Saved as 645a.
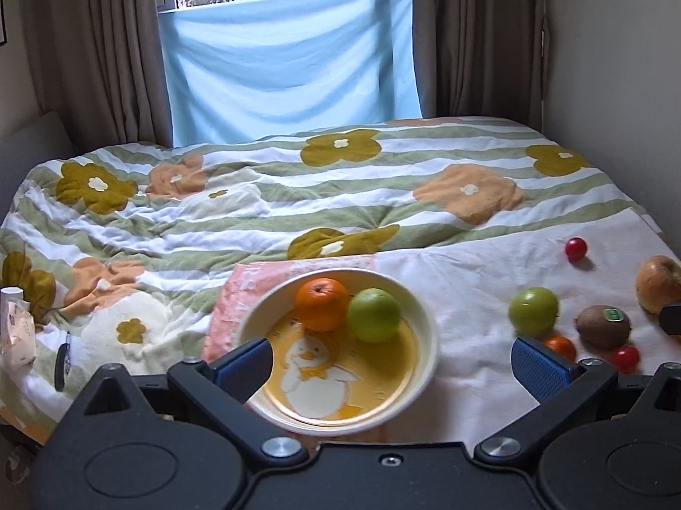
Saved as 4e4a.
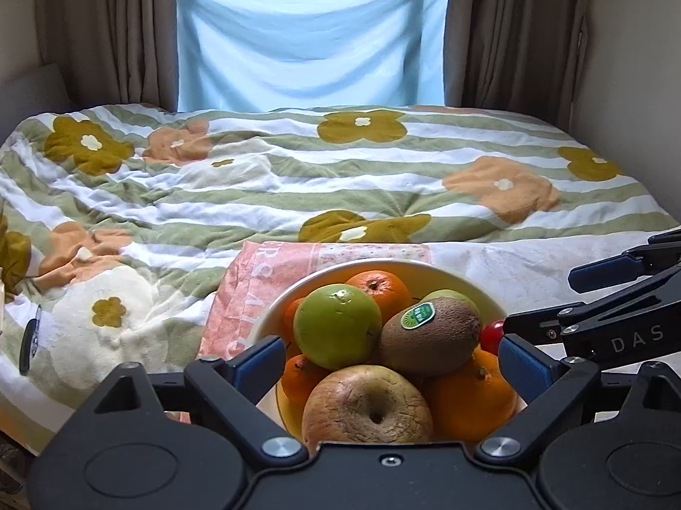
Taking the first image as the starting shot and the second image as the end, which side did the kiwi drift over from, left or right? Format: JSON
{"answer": "right"}

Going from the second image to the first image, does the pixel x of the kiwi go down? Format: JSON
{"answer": "no"}

